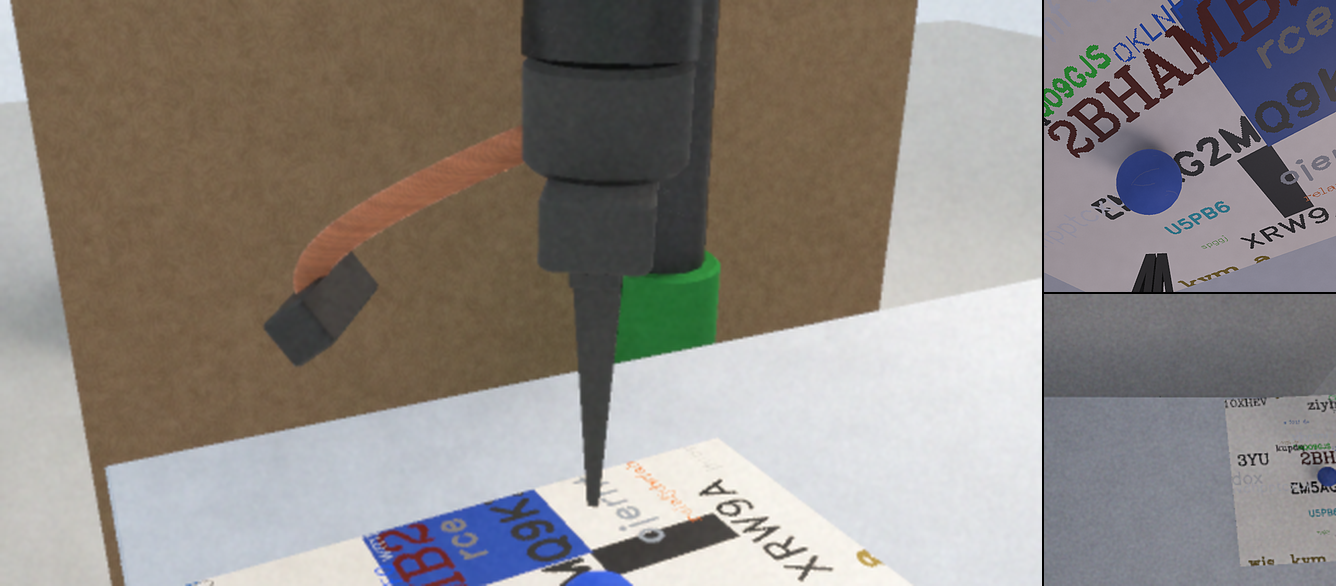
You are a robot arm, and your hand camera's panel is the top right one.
| the ball at (1148, 182) camera range | 143 mm |
| lens-to-point at (1166, 9) distance | 123 mm |
| the point at (1117, 286) distance from viewpoint | 288 mm |
| farther-by the point at (1251, 194) vs the point at (1065, 13) | 75 mm |
| the point at (1085, 143) distance from lens | 171 mm |
| the point at (1076, 53) distance to camera | 135 mm |
